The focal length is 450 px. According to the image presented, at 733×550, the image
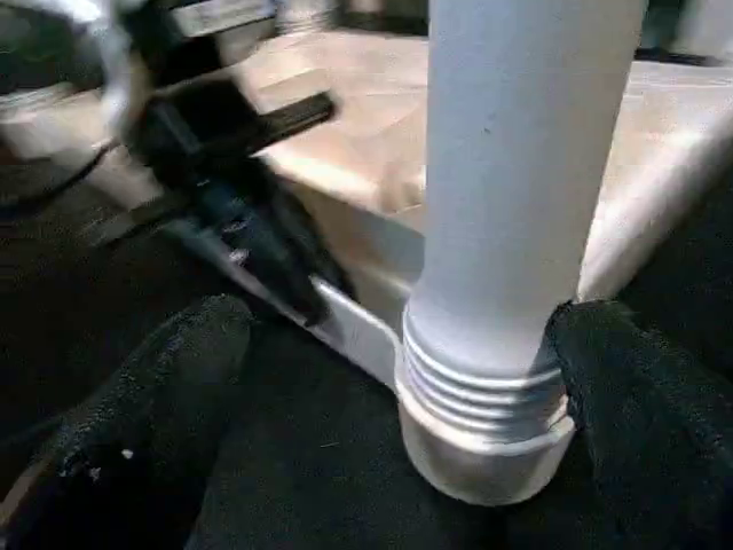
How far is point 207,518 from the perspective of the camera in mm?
180

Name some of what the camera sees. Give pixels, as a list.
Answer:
- threaded leg (521, 206)
- corner socket (481, 440)

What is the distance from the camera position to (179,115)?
0.647 ft

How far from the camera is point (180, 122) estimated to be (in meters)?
0.20

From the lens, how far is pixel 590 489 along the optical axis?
6.85 inches

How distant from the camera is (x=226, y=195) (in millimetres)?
213

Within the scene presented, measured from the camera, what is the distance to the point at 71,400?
0.772ft
